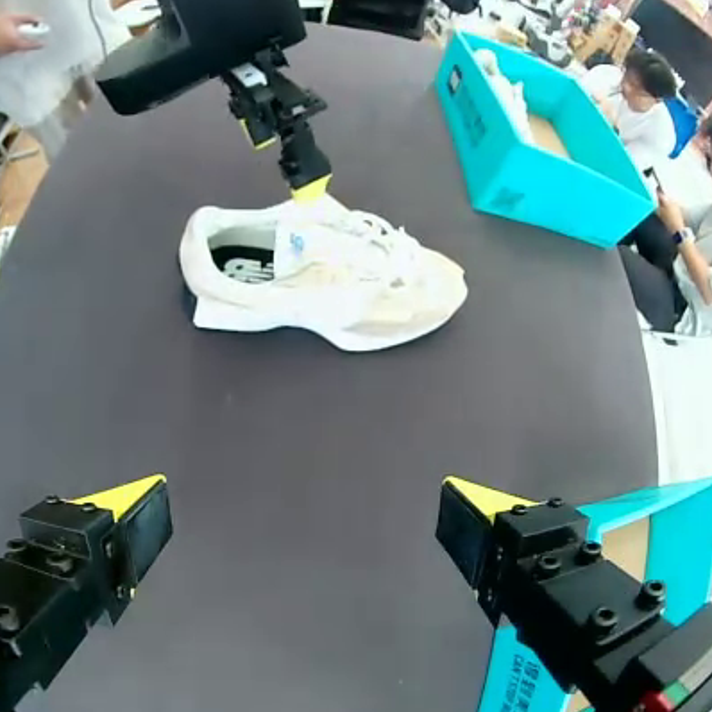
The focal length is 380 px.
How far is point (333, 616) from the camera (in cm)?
29.4
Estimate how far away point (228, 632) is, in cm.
27.9
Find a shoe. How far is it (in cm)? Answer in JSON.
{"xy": [326, 269], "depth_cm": 29.9}
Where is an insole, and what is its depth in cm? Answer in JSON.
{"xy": [242, 263], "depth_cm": 36.0}
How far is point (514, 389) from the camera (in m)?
0.388
